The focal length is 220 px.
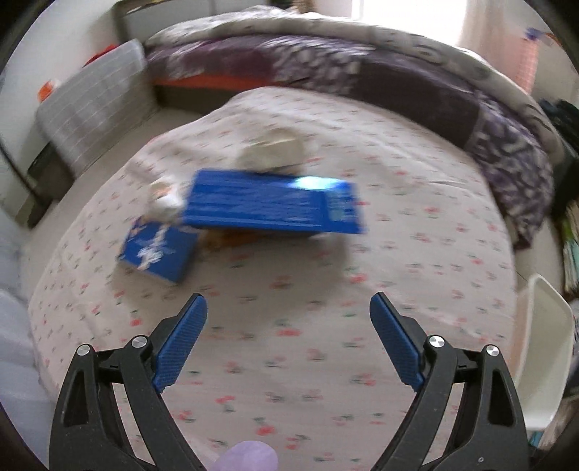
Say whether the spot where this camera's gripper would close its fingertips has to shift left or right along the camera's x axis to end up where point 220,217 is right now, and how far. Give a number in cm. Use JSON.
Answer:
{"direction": "left", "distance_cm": 4.9}

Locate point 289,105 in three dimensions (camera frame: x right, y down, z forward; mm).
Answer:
(-1, -229, 343)

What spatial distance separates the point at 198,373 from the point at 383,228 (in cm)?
21.9

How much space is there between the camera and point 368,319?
0.169 meters

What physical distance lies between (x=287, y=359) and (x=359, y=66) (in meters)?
0.508

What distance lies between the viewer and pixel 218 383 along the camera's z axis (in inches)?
5.75

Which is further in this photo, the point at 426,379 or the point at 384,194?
the point at 384,194

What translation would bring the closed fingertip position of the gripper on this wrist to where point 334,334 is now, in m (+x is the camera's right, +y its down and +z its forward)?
(0.036, 0.043, 0.035)

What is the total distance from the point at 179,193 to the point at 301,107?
248mm

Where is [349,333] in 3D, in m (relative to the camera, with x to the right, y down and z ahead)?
(0.048, 0.078, 0.165)

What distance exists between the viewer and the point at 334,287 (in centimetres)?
18.6

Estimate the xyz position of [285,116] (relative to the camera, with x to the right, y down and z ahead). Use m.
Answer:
(-0.006, -0.188, 0.314)

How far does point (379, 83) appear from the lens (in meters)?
0.345

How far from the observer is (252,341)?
0.542ft

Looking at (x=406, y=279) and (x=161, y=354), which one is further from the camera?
(x=406, y=279)

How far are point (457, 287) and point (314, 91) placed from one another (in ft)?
1.608

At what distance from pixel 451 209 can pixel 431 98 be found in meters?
0.256

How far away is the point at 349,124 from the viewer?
29.9cm

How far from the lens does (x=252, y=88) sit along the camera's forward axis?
21.27 inches

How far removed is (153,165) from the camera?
0.916 ft

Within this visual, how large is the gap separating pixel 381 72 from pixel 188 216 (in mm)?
443

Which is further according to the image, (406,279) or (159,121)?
(159,121)

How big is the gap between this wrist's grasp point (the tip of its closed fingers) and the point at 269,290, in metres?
0.061

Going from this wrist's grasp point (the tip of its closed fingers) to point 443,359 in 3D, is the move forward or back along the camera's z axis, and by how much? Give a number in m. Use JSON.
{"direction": "back", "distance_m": 0.075}

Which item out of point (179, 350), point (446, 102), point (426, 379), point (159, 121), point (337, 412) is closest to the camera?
point (426, 379)

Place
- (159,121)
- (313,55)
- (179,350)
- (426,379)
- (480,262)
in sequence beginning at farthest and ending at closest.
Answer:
(159,121), (313,55), (480,262), (179,350), (426,379)

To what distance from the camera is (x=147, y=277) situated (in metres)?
0.195
